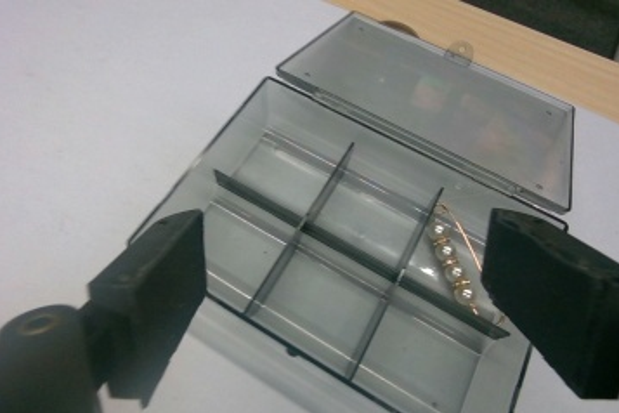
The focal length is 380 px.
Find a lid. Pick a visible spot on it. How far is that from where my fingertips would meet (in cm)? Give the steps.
Where the fingertips would meet: pixel (339, 229), depth ≈ 11.2 cm
Lid: pixel (411, 87), depth ≈ 26.8 cm
Forward = object depth − fingertip depth = 26.8 − 11.2 = 15.6 cm
Right of the fingertips ≈ 6.4 cm
Down from the fingertips ≈ -9.2 cm
Distance = √(forward² + right² + down²) = √(15.6² + 6.4² + (-9.2)²) = 19.2 cm
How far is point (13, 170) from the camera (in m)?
0.236
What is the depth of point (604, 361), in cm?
6.4
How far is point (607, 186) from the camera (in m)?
0.254
